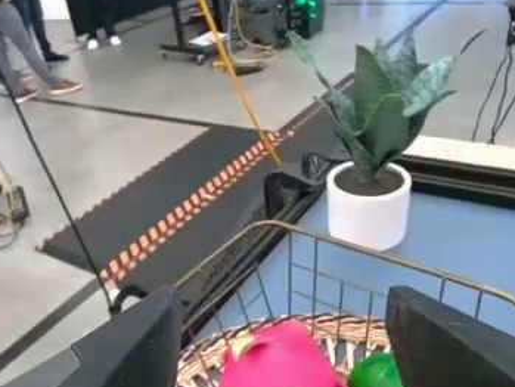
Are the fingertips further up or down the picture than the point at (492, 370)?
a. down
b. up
b. up
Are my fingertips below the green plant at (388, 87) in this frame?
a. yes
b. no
a. yes
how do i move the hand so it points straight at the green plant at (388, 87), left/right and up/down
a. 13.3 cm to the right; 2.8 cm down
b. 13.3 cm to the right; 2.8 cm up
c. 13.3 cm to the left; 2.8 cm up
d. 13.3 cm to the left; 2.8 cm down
b. 13.3 cm to the right; 2.8 cm up
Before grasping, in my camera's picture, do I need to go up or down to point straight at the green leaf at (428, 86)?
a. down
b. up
b. up
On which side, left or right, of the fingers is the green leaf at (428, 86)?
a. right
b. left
a. right
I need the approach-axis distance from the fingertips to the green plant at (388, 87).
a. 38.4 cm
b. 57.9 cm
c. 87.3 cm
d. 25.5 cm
a. 38.4 cm
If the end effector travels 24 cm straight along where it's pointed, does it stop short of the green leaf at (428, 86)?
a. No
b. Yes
b. Yes
